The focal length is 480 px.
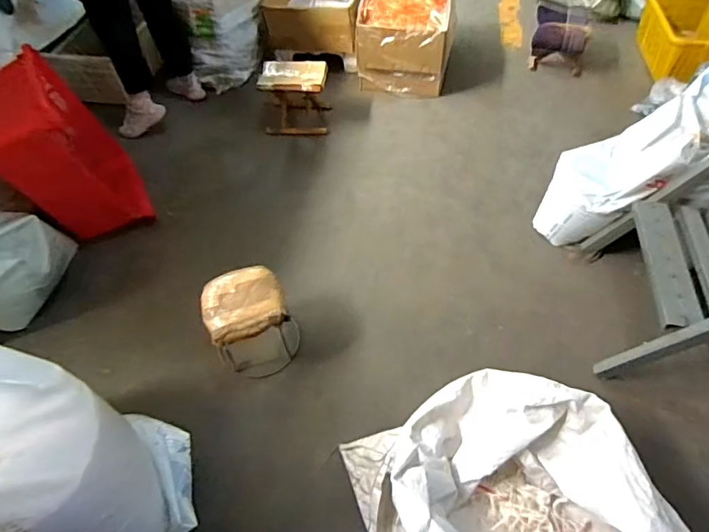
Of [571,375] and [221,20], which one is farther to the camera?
[221,20]

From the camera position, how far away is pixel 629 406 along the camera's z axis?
1.417 m

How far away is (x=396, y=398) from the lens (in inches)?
59.12

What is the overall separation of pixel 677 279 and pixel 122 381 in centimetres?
166.8

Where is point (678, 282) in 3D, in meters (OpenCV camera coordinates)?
(0.909, 0.048, 1.312)

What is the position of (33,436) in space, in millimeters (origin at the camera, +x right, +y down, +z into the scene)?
(-524, 280, 822)

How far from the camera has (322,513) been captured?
1315 millimetres

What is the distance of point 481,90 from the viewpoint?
220.9 centimetres

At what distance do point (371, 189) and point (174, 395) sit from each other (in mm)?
1035

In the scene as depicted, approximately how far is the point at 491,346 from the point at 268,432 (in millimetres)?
743

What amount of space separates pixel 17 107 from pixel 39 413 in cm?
108.0

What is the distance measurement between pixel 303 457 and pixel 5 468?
0.781 meters

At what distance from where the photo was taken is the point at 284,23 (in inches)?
88.08

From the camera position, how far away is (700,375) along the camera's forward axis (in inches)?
58.51

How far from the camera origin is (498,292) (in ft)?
5.416

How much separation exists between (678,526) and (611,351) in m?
0.551

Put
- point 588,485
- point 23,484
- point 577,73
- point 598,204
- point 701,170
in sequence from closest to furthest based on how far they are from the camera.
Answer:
point 23,484 → point 588,485 → point 701,170 → point 598,204 → point 577,73

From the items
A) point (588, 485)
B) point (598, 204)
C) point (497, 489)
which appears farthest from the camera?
point (598, 204)

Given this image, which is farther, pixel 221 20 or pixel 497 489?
pixel 221 20

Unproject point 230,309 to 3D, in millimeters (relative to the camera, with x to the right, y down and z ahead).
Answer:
(-353, 123, 1402)

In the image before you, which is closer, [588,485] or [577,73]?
[588,485]

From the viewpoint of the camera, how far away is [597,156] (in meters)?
1.733

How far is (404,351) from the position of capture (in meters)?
1.582
